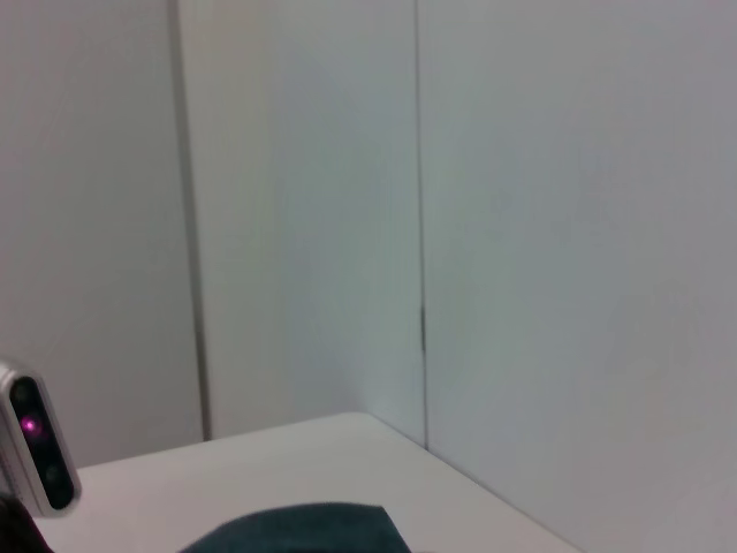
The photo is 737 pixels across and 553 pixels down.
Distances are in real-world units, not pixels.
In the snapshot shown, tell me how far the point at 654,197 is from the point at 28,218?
1171 mm

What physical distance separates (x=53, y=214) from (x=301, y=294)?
0.61 meters

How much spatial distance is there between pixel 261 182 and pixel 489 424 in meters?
0.57

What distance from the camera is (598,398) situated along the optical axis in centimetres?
49.9

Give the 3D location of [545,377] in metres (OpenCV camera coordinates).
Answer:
(0.132, 0.077, 0.545)

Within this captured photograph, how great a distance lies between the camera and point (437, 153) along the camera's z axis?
25.12 inches

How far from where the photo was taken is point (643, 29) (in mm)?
435

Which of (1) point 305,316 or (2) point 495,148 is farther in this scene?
(1) point 305,316

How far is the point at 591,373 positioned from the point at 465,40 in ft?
0.95

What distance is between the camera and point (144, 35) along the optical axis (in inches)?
50.27

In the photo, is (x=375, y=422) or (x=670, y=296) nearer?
(x=670, y=296)

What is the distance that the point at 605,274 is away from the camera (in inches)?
18.90

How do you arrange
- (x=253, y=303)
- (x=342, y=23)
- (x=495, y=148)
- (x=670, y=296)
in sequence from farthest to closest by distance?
(x=253, y=303) → (x=342, y=23) → (x=495, y=148) → (x=670, y=296)

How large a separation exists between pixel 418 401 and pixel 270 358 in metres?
0.43

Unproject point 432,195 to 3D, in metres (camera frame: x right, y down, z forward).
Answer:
(0.053, -0.078, 0.652)

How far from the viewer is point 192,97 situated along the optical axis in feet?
4.22

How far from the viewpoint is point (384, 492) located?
66.8 centimetres

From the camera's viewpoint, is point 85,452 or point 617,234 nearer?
point 617,234

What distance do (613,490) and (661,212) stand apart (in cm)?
20.1

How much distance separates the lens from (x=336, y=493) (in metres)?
0.67

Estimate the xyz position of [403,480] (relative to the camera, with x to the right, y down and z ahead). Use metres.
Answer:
(0.027, 0.200, 0.691)

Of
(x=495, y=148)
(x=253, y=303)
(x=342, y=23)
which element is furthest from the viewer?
(x=253, y=303)

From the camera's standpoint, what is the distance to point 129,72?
4.210 ft
